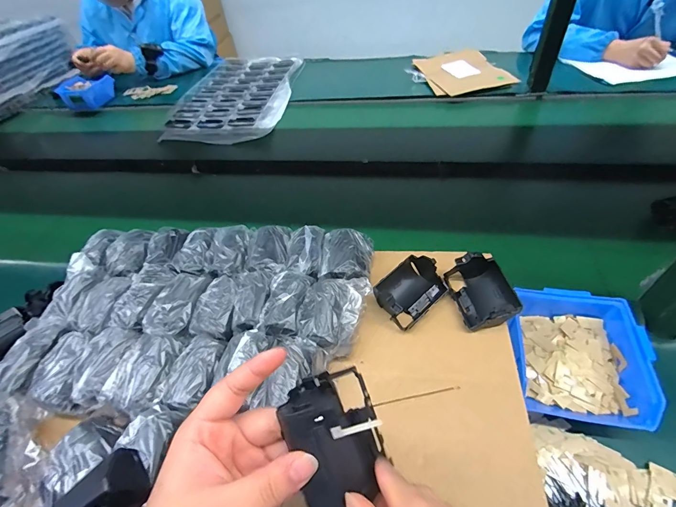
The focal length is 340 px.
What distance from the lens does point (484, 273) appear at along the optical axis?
14.92 inches

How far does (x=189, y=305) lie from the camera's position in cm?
36.3

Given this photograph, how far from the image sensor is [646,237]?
0.56 m

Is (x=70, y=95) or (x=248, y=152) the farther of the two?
(x=70, y=95)

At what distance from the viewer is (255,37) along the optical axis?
2.22 metres

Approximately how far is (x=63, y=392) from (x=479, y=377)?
0.39 meters

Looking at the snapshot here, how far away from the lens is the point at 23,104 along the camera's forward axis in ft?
4.05

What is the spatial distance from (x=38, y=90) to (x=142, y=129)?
0.62m

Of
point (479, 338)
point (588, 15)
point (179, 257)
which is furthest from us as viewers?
point (588, 15)

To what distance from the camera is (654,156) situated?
0.82 m

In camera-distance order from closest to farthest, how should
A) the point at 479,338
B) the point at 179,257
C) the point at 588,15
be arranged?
the point at 479,338
the point at 179,257
the point at 588,15

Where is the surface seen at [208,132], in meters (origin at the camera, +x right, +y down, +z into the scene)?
(-0.353, -0.329, 0.935)

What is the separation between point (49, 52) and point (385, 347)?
1.67 metres

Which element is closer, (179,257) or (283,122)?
(179,257)

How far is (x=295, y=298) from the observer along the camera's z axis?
1.152 ft

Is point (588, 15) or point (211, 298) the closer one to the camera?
point (211, 298)

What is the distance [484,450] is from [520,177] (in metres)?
0.56

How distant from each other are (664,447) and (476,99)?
0.82 meters

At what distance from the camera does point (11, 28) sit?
3.862ft

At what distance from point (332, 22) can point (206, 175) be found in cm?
191.8

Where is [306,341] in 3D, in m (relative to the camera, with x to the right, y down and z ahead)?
(-0.030, 0.083, 0.324)

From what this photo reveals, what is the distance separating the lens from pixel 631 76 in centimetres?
93.9

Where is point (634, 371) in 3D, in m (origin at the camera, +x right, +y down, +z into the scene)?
(0.311, 0.124, 0.360)
